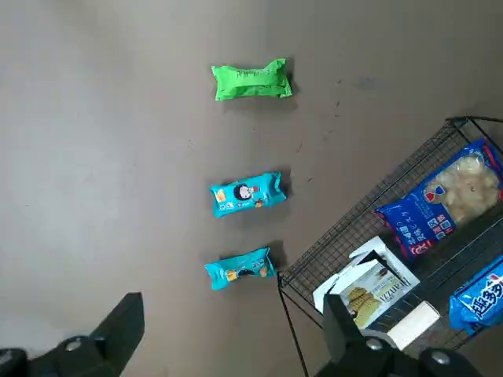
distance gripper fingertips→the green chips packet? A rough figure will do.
38 centimetres.
